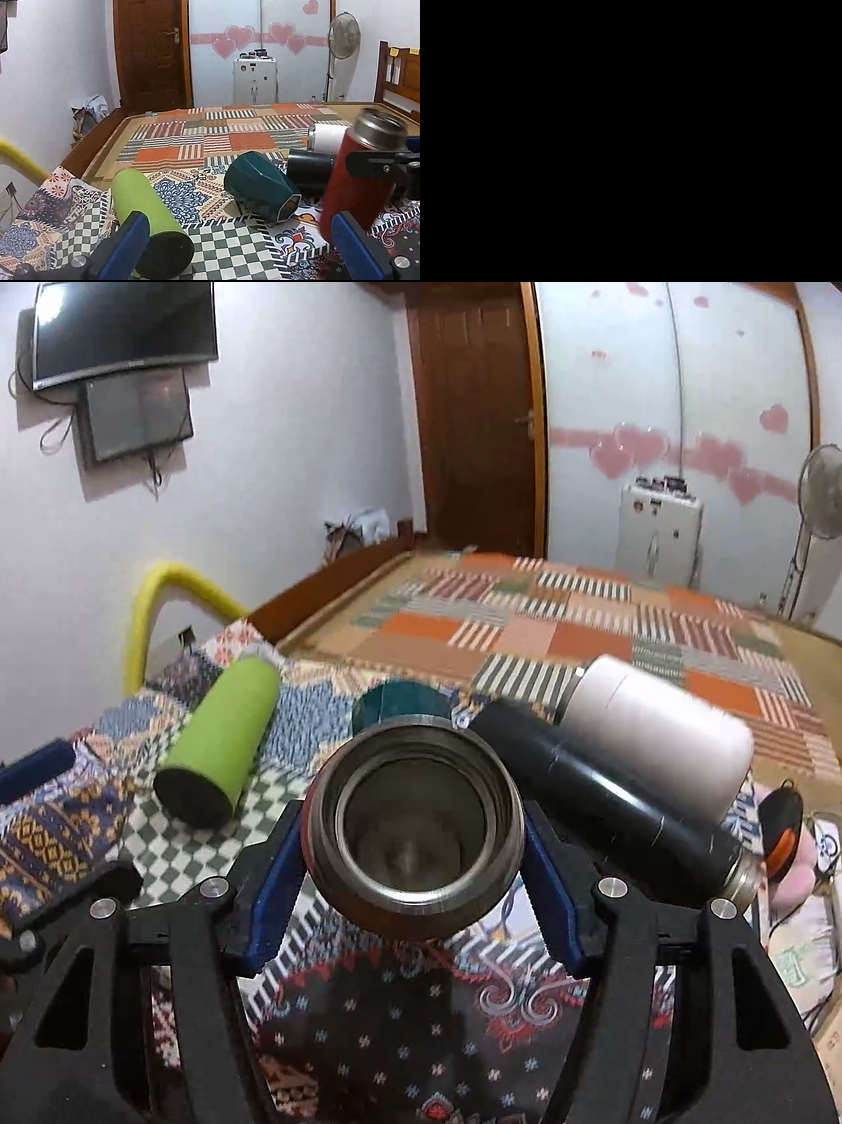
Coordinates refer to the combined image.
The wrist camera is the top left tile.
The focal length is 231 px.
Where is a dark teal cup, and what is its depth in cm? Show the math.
Location: (259, 189)
Opposite edges: (232, 161), (291, 215)
Size in pixels = sqrt((291 - 232)^2 + (215 - 161)^2) = 80 px
Actual size ≈ 10.3 cm
Depth = focal length * actual size / size in pixels = 231 * 10.3 / 80 = 29.7 cm
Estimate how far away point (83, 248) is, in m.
0.257
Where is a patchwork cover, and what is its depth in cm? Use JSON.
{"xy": [225, 136], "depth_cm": 101.8}
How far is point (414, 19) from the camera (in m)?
1.056
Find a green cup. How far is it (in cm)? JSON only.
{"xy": [141, 195], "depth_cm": 24.7}
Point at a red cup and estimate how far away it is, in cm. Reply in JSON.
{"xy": [356, 181], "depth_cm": 16.1}
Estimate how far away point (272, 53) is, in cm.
213.1
